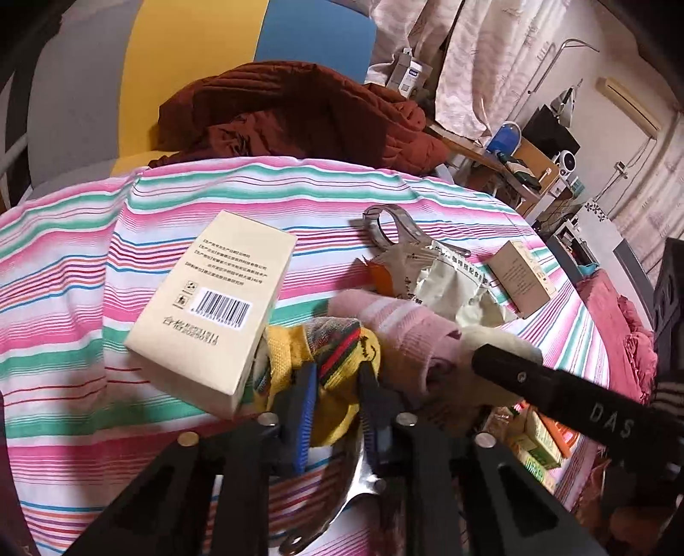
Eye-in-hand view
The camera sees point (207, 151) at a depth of 14.8 inches.
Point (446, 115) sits 33.0 inches from the camera.
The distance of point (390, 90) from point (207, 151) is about 16.9 inches.
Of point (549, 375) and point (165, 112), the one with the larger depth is point (165, 112).
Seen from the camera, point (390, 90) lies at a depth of 18.1 inches.
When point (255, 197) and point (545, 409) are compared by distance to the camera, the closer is point (545, 409).
